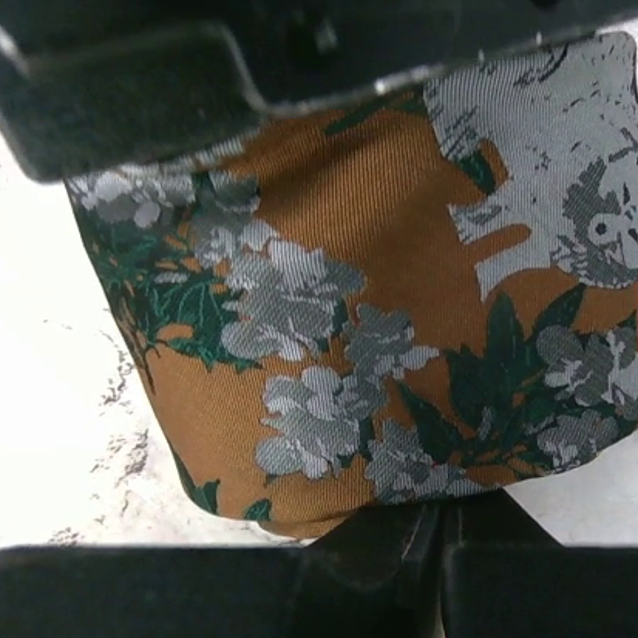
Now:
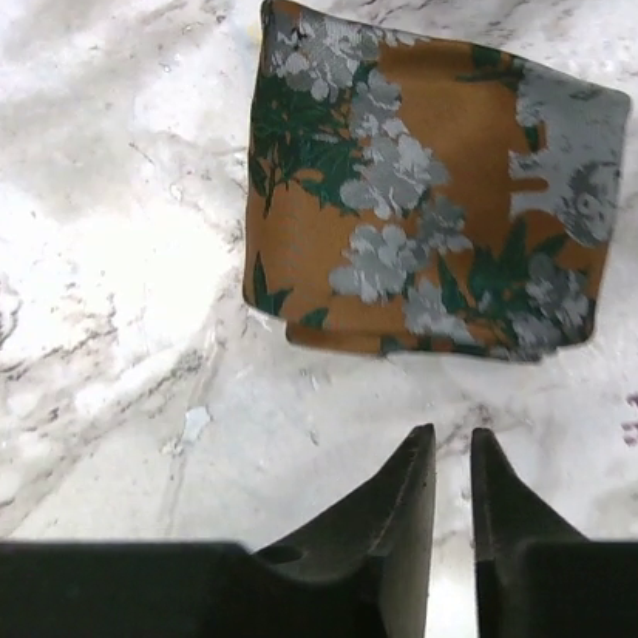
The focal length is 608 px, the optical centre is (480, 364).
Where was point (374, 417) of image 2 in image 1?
hidden
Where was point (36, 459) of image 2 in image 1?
out of view
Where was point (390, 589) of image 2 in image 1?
on the gripper
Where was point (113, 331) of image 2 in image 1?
out of view
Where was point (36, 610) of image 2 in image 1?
on the gripper
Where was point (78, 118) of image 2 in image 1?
out of view
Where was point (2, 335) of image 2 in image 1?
out of view
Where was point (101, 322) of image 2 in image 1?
out of view
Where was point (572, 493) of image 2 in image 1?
out of view
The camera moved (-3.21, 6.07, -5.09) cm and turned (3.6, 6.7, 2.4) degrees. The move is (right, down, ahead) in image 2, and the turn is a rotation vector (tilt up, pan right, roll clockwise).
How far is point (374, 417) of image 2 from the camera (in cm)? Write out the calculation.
Match in image 1: hidden, so can't triangulate
Estimated depth ≈ 20.3 cm
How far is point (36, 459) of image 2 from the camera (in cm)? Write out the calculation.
Match in image 1: out of view, so can't triangulate
Estimated depth ≈ 19.0 cm
